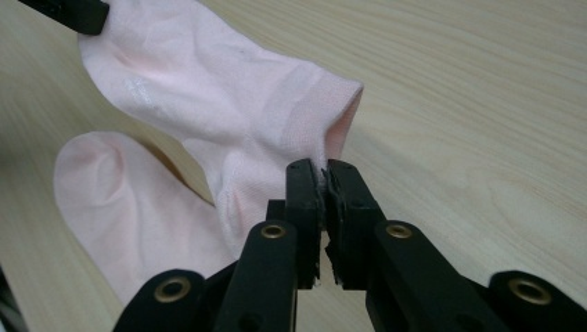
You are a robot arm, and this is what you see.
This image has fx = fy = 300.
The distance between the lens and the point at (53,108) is 27.7 centimeters.
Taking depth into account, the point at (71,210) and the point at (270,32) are 21.9 centimeters apart.
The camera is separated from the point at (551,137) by 19.0 centimeters.
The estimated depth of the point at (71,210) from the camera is 22.2 centimeters.
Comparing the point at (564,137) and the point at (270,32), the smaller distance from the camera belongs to the point at (564,137).
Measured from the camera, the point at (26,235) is 21.9 centimeters away.
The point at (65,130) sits 26.1 centimeters from the camera.
